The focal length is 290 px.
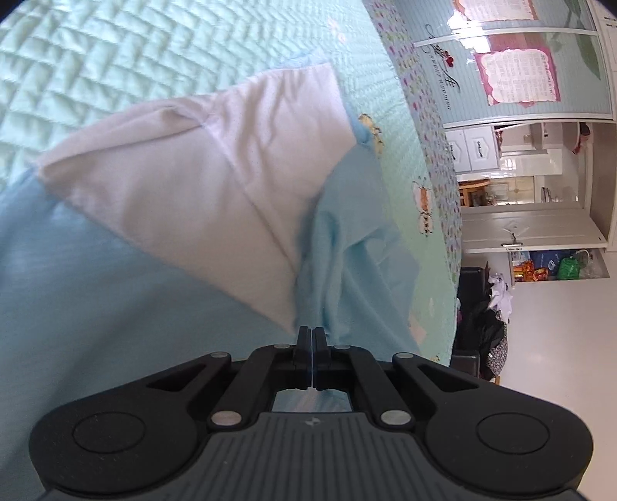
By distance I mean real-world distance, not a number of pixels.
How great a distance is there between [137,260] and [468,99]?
2.351 meters

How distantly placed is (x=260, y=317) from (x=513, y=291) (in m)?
2.636

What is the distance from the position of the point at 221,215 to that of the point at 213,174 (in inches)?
0.96

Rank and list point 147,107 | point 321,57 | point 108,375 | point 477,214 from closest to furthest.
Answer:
point 108,375 < point 147,107 < point 321,57 < point 477,214

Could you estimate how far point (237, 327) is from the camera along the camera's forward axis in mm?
158

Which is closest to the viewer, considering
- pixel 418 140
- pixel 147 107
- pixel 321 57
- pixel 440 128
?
pixel 147 107

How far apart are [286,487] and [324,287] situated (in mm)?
174

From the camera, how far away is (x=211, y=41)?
14.7 cm

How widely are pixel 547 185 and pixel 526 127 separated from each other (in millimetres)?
2790

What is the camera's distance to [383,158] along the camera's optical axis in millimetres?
401

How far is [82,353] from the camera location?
0.286ft

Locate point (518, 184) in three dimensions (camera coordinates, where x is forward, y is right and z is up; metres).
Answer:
(4.275, 3.889, 1.572)

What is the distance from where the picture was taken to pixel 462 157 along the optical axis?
2001 millimetres

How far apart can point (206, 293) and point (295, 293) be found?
0.075m

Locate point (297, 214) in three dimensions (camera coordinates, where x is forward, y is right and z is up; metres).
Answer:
(0.209, -0.011, 0.039)

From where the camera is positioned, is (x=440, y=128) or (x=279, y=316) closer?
(x=279, y=316)

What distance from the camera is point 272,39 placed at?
200 millimetres

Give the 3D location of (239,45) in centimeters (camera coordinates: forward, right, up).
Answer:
(16.9, -5.6, 17.2)

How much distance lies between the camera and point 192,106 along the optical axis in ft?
0.451

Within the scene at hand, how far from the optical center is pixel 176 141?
131 millimetres

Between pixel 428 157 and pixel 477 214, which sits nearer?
pixel 428 157

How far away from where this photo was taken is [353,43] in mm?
357

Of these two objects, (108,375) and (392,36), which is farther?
(392,36)
